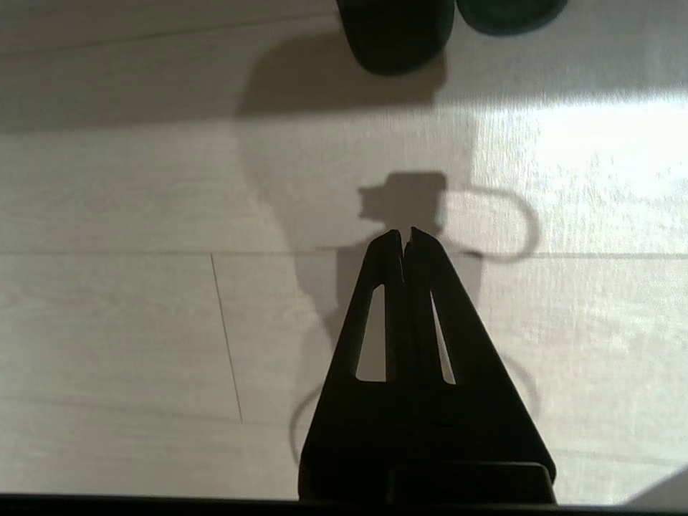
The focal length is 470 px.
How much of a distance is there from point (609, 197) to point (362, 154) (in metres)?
0.196

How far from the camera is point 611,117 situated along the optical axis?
33.0 cm

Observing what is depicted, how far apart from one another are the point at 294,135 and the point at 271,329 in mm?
190

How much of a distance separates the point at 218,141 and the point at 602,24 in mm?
313

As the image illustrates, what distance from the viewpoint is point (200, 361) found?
0.505 metres

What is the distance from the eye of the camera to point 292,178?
1.349 feet

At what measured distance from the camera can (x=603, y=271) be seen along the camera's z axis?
36.4cm

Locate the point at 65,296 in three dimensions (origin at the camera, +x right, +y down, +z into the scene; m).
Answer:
(-0.308, 0.042, 0.526)

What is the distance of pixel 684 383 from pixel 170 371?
49.7 centimetres

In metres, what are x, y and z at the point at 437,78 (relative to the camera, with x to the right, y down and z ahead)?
(0.072, -0.137, 0.354)

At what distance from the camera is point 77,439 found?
59.9cm

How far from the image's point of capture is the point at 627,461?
0.408 m

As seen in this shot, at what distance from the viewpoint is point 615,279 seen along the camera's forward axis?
363 millimetres

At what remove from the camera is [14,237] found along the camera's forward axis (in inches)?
20.41

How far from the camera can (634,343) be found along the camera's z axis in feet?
1.229

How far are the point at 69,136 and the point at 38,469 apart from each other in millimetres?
468

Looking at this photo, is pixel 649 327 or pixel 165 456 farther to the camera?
pixel 165 456

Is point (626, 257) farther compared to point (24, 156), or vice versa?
point (24, 156)

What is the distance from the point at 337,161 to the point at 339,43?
0.091m

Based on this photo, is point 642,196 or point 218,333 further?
point 218,333

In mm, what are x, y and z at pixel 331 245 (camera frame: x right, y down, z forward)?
(-10, -12, 421)
